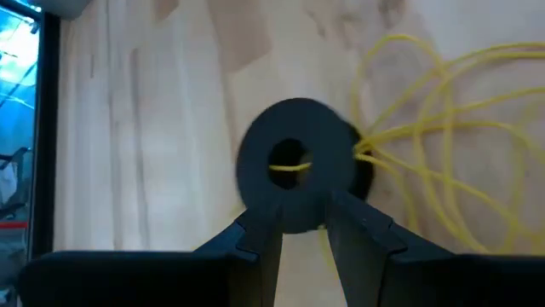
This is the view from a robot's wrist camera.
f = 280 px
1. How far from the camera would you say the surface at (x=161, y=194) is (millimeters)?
239 millimeters.
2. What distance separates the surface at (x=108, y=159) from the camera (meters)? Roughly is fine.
0.30 meters.
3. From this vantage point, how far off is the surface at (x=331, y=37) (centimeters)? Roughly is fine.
17 centimeters.
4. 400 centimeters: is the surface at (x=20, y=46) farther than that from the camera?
No.
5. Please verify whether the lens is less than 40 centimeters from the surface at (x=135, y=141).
Yes.
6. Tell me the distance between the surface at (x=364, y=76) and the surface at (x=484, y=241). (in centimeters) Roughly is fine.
10 centimeters.
